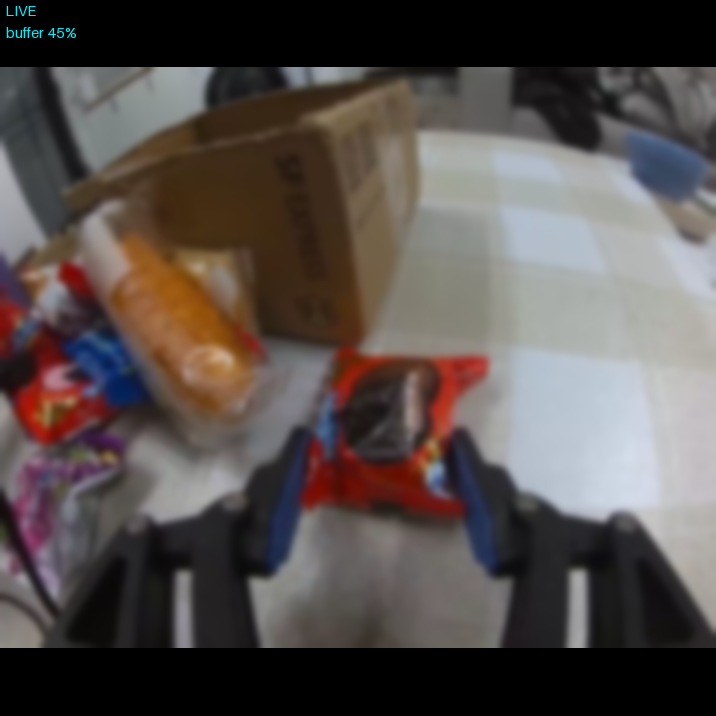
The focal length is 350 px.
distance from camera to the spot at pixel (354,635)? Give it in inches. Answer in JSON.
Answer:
{"estimate_in": 4}
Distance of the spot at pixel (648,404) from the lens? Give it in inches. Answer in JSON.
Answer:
{"estimate_in": 5}
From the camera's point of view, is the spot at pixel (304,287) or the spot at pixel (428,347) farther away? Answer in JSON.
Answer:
{"estimate": "spot at pixel (428,347)"}
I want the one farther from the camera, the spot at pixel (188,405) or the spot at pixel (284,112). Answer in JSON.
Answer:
{"estimate": "spot at pixel (284,112)"}
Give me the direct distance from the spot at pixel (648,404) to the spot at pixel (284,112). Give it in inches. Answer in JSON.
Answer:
{"estimate_in": 13}
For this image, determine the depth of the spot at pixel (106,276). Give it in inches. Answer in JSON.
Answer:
{"estimate_in": 4}
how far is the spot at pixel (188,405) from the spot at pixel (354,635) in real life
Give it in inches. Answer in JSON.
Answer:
{"estimate_in": 4}
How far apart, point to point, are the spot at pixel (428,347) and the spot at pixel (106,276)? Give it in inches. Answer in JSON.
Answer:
{"estimate_in": 6}
